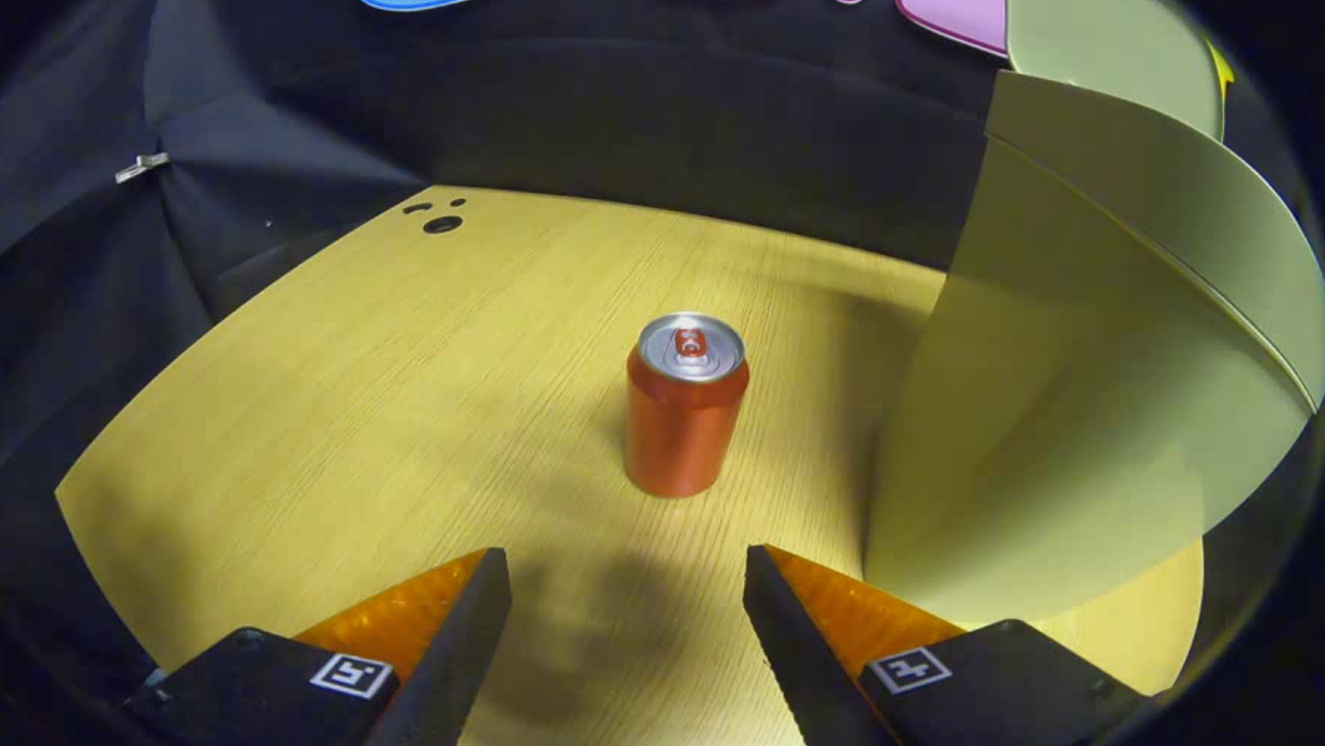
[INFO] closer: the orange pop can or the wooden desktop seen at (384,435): The orange pop can.
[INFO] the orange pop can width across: 5.6 centimetres.
